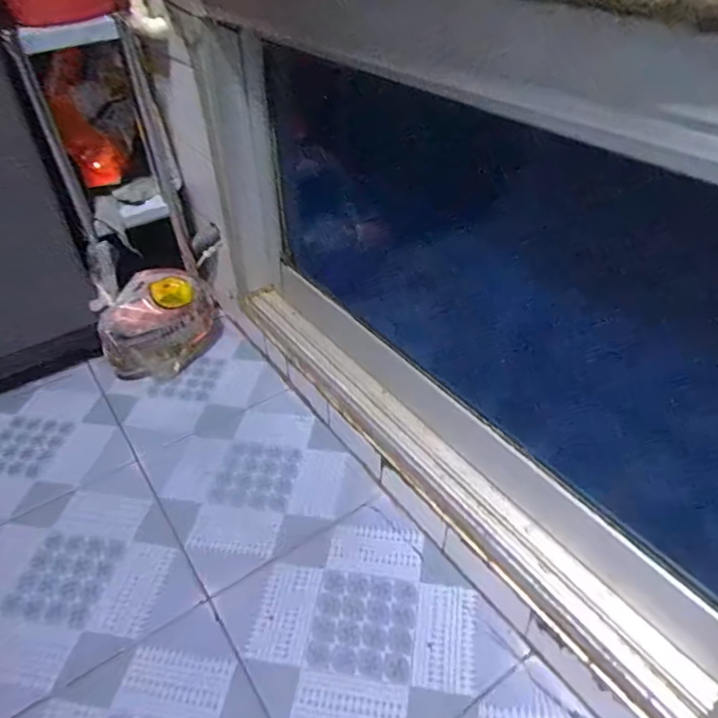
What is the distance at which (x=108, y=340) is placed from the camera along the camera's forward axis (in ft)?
3.513

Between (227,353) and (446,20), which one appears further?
(227,353)

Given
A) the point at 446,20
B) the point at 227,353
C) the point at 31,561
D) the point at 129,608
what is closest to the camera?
the point at 446,20

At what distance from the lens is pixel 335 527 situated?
2.742 ft

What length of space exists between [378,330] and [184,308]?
435 millimetres

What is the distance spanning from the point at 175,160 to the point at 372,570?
0.823m

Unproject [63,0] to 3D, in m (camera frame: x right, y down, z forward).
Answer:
(-0.456, -0.553, 0.869)

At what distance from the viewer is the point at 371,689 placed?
66.4cm

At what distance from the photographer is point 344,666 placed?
68.9cm

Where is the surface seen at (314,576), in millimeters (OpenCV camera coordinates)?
(-61, 301, 779)

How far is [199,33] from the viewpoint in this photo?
2.744ft

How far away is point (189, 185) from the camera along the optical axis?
1108 mm

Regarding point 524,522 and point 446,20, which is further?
point 524,522

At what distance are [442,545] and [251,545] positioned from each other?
0.276m

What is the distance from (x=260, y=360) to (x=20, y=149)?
0.924 meters

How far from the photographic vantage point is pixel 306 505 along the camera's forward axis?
87.4 centimetres

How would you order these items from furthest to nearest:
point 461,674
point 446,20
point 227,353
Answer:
point 227,353 > point 461,674 > point 446,20

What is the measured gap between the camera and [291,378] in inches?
42.43

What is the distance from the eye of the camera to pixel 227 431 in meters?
0.987

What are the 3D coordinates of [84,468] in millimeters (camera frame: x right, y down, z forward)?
(-466, 186, 955)

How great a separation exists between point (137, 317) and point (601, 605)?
87.3 cm

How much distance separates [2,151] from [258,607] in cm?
136.7

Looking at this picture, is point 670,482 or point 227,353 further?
point 227,353
